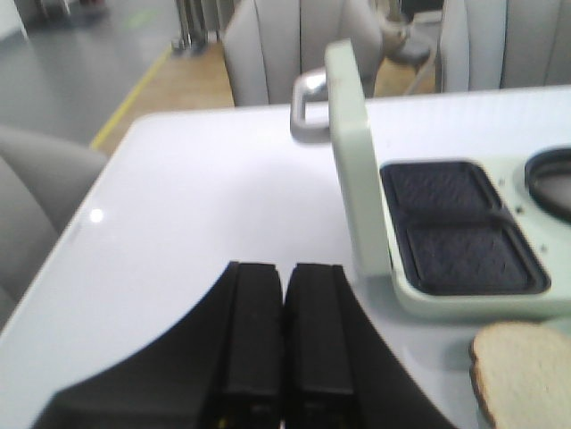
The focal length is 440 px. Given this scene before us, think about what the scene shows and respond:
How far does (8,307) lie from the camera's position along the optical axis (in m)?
0.638

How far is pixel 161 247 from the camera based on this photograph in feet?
2.007

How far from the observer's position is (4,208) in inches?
26.79

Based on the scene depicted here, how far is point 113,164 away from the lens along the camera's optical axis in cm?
80.3

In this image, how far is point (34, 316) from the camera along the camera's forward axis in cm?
52.9

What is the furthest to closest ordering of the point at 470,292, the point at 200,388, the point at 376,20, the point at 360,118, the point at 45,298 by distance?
the point at 376,20
the point at 45,298
the point at 470,292
the point at 360,118
the point at 200,388

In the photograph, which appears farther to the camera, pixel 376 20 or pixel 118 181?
pixel 376 20

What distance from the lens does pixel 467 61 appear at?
120.6cm

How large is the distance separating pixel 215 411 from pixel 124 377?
1.5 cm

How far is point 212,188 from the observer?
0.719 meters

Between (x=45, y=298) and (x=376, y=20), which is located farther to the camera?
(x=376, y=20)

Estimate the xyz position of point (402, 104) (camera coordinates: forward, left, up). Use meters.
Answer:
(0.906, -0.240, 0.189)

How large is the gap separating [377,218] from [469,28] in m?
1.017

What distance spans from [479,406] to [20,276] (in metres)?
0.654

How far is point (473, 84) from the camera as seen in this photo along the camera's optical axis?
1246 millimetres

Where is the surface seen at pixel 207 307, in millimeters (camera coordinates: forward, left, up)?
(93, 17, -24)

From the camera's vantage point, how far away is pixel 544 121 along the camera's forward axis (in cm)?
79.2

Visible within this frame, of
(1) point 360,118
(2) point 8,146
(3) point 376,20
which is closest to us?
(1) point 360,118

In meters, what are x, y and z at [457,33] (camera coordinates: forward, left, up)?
(1.159, -0.447, 0.425)

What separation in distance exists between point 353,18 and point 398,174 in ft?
2.452

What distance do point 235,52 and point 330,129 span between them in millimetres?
1093

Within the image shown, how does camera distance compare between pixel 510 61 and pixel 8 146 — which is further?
pixel 510 61

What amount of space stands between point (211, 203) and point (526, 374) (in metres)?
0.465
